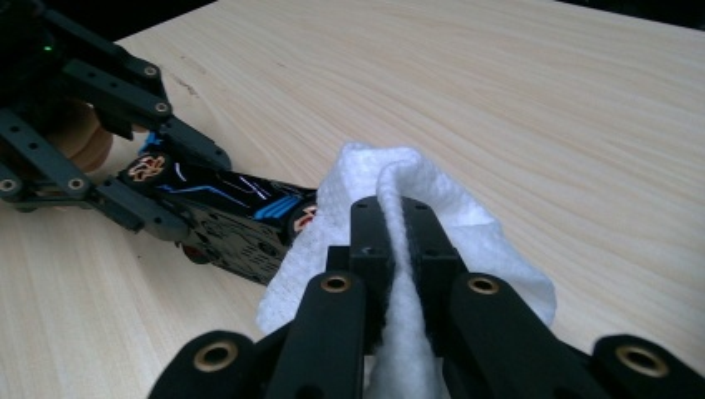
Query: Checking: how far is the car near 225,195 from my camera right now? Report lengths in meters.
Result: 0.155 m, roughly.
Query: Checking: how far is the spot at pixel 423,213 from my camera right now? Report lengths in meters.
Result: 0.094 m, roughly.
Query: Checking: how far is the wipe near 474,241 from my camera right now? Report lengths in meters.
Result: 0.112 m, roughly.
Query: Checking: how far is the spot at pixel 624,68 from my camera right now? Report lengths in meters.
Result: 0.275 m, roughly.
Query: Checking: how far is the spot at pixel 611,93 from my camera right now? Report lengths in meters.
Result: 0.257 m, roughly.
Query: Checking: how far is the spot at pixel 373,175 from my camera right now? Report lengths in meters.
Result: 0.114 m, roughly.
